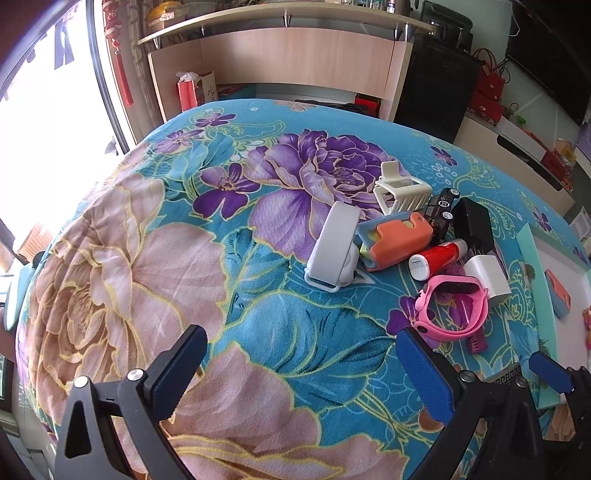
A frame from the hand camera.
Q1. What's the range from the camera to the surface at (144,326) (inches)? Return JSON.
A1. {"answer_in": 5.1}

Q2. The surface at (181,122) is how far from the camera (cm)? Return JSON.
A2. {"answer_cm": 29.9}

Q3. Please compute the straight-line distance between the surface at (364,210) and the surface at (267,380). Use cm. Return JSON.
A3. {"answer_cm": 16.2}

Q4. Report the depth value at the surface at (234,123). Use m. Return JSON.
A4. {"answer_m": 0.288}

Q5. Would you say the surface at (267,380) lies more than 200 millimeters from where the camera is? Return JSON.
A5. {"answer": false}

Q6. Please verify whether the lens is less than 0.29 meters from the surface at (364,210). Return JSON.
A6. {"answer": true}

